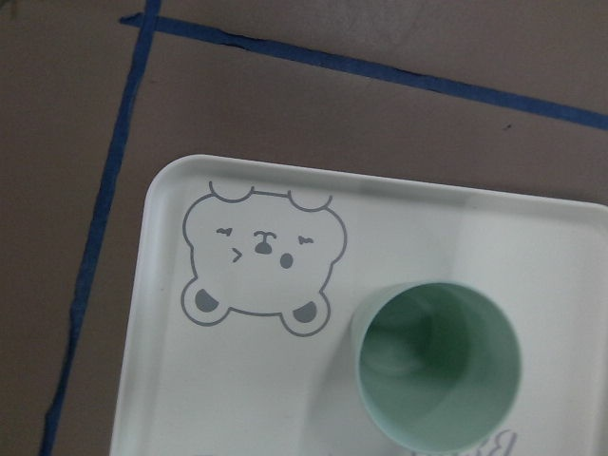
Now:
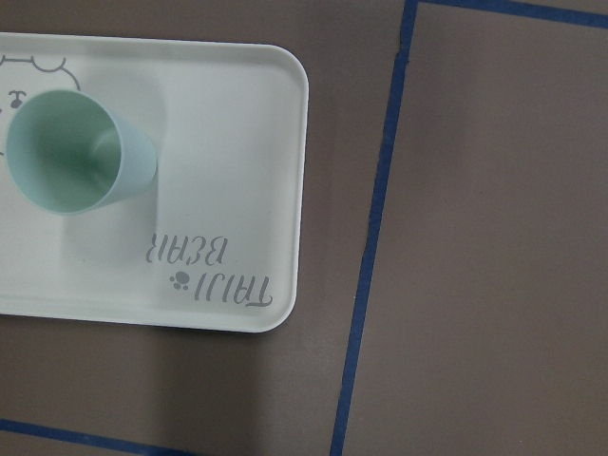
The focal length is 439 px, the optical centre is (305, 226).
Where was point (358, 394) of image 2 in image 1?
out of view
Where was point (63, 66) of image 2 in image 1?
[327, 206]
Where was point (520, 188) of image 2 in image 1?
out of view
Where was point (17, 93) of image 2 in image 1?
[265, 234]
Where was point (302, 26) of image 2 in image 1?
out of view
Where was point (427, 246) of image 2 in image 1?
out of view
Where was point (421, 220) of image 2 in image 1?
out of view
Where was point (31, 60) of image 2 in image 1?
[288, 195]
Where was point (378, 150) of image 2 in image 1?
out of view
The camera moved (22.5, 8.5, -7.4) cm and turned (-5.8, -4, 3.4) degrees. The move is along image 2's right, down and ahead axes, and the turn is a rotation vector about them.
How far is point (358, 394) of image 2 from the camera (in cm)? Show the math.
Match in image 1: out of view, so can't triangulate
Depth by eye ≈ 36.1 cm
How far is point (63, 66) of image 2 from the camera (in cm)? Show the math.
Match in image 1: (327, 206)
Lens distortion: small
With the camera's turn undone = (327, 206) rotated by (5.8, 4, -3.4) degrees = (356, 159)
Shift in x = 356 - 63 = 293 px
Pixels from centre = 356 - 305 = 51 px
Depth = (focal length × move right - pixels from centre × move ahead) / shift = (439 × 22.5 - 51 × (-7.4)) / 293 = (9877.5 - (-377.4)) / 293 = 10254.9 / 293 = 35.0 cm
